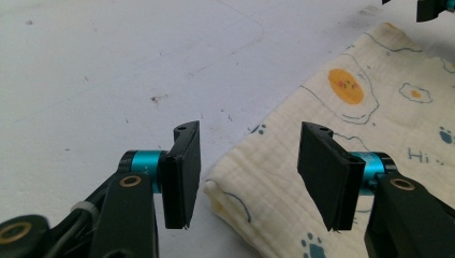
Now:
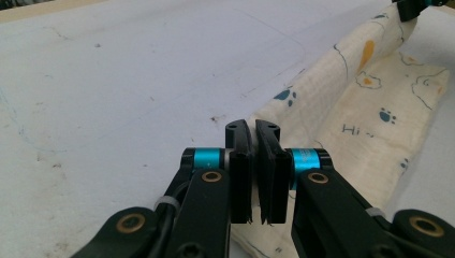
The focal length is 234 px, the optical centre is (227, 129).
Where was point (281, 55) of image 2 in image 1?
[238, 34]
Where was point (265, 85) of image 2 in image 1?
[216, 64]
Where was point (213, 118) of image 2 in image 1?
[153, 98]
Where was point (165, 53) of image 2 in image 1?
[109, 31]
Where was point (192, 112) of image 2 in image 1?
[131, 92]
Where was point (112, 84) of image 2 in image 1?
[40, 63]
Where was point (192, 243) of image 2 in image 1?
on the gripper
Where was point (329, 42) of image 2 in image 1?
[290, 22]
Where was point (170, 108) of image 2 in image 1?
[105, 88]
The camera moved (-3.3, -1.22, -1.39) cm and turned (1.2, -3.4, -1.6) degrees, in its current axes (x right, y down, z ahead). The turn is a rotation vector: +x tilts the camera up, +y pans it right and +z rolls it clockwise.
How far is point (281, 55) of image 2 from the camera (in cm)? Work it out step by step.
In image 1: (238, 34)
Lens distortion: small
Without the rotation = (238, 34) rotated by (-1.2, 3.4, 1.6) degrees = (254, 40)
Shift in x = 254 - 281 = -27 px
Pixels from centre = 254 - 227 = 27 px
Depth = (focal length × move right - pixels from centre × move ahead) / shift = (234 × (-3.3) - 27 × (-1.39)) / (-27) = (-772.2 - (-37.53)) / (-27) = -734.67 / (-27) = 27.2 cm
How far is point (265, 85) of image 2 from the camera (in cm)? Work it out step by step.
In image 1: (216, 64)
Lens distortion: small
Without the rotation = (216, 64) rotated by (-1.2, 3.4, 1.6) degrees = (232, 69)
Shift in x = 232 - 265 = -33 px
Pixels from centre = 232 - 227 = 5 px
Depth = (focal length × move right - pixels from centre × move ahead) / shift = (234 × (-3.3) - 5 × (-1.39)) / (-33) = (-772.2 - (-6.95)) / (-33) = -765.25 / (-33) = 23.2 cm
